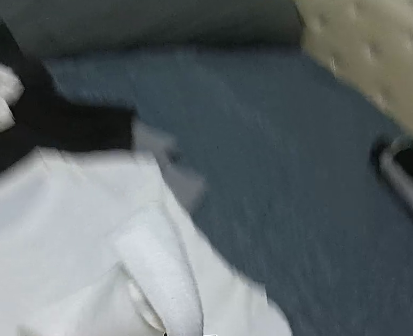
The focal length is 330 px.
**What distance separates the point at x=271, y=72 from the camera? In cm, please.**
It's 83.1 cm away.

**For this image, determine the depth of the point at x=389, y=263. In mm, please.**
About 424 mm from the camera.

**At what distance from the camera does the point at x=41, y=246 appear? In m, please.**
About 0.302 m.

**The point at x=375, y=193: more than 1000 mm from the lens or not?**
nope

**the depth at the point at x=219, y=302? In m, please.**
It's roughly 0.302 m from the lens.

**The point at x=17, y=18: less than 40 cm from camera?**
nope

